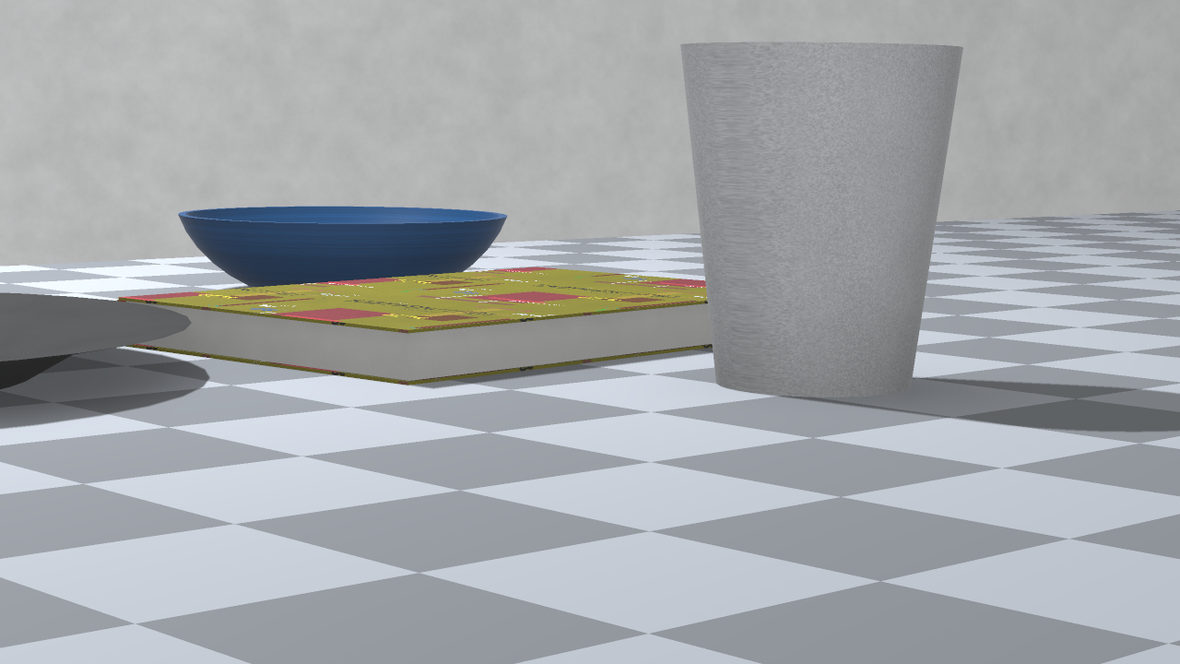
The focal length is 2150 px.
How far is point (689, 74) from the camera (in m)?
0.622
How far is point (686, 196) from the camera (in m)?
3.685
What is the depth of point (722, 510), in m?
0.441
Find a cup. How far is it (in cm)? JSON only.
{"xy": [818, 207], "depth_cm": 60.0}
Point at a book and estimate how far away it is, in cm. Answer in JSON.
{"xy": [441, 323], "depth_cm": 64.6}
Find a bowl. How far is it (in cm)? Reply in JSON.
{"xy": [339, 243], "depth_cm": 85.1}
